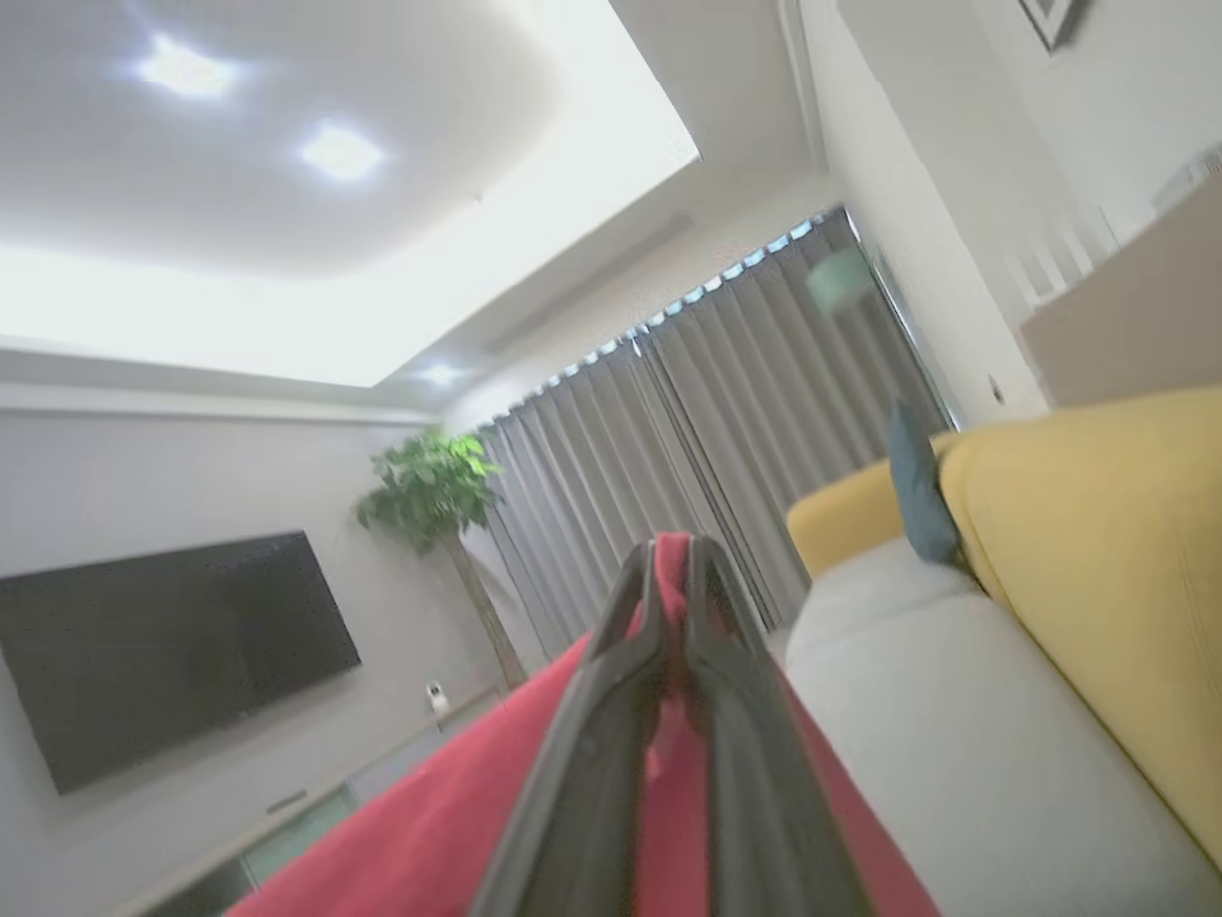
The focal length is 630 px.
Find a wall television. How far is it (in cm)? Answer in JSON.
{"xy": [161, 650], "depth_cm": 225.6}
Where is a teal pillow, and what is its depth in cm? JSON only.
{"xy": [915, 490], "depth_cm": 180.3}
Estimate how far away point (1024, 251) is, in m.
1.608
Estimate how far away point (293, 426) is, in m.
3.374
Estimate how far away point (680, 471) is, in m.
4.050
